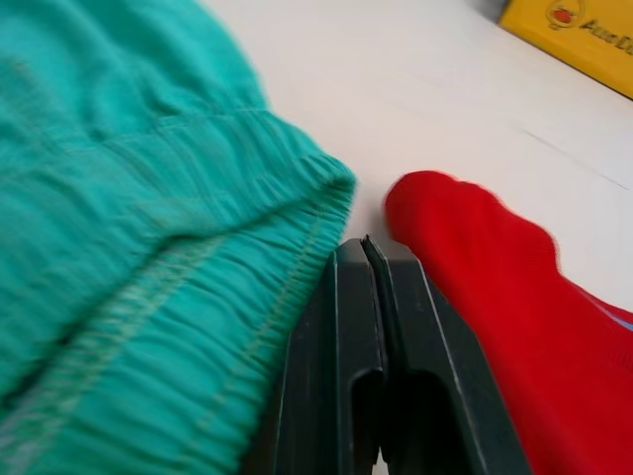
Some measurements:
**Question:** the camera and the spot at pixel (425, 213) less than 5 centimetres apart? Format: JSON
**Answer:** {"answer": false}

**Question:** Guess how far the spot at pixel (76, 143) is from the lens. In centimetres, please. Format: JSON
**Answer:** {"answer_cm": 8.3}

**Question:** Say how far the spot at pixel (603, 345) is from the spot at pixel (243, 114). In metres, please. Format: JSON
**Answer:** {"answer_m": 0.124}

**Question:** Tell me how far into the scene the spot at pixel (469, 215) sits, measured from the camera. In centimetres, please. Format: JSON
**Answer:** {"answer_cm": 11.9}

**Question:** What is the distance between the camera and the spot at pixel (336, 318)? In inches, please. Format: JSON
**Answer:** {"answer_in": 2.4}

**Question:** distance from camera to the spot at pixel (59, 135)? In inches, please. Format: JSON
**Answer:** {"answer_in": 3.3}

